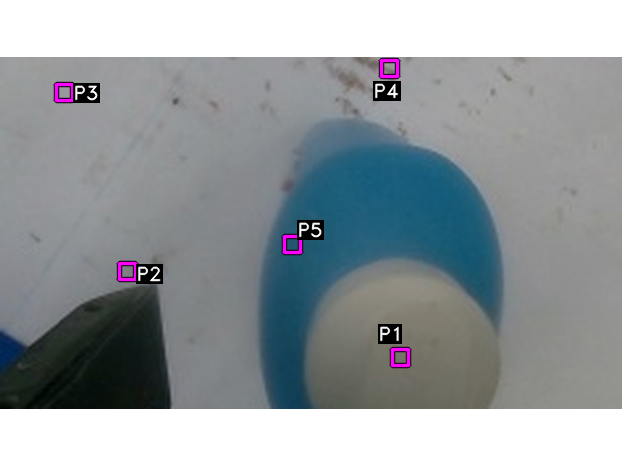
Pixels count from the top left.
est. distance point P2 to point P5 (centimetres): 18.8
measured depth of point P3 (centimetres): 26.5
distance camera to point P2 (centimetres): 28.2
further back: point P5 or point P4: point P4
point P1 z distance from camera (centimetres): 8.4
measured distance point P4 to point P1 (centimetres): 20.4
